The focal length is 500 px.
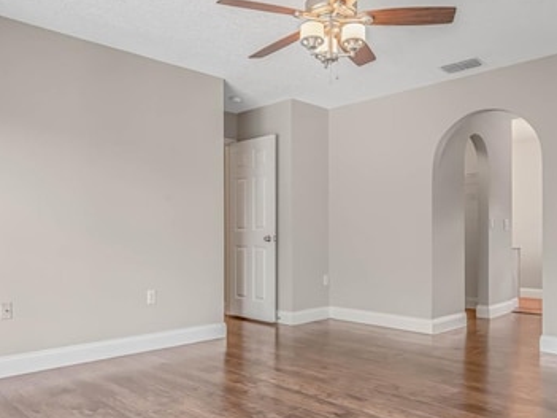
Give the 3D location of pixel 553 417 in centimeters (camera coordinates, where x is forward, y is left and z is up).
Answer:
(279, -153, -116)

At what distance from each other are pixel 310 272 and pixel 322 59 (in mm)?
3213

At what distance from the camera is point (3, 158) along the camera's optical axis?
3.55 m

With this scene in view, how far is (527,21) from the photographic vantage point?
3747 mm

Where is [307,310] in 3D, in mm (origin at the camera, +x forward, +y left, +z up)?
(5716, -322, -1168)

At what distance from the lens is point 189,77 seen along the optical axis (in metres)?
4.76

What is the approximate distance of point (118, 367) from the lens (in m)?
3.73

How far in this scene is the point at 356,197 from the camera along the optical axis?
587cm

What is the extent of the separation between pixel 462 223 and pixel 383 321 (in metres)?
1.41

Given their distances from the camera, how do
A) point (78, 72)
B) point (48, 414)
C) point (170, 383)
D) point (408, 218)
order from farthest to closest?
point (408, 218)
point (78, 72)
point (170, 383)
point (48, 414)

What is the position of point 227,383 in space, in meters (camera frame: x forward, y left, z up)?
(3.35, 0.35, -1.19)

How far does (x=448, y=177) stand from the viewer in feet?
18.1

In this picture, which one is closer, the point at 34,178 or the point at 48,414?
the point at 48,414

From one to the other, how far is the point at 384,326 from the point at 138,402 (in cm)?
322

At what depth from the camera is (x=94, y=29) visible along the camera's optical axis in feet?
12.6

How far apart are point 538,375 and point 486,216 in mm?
3041

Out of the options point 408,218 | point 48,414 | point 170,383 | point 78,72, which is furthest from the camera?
point 408,218

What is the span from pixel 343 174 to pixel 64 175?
3.22 meters

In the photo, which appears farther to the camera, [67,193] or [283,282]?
[283,282]

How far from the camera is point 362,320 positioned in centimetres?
569

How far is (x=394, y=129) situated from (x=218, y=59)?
2.12 m

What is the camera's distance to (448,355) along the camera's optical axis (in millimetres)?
4227

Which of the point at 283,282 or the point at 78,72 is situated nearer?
the point at 78,72
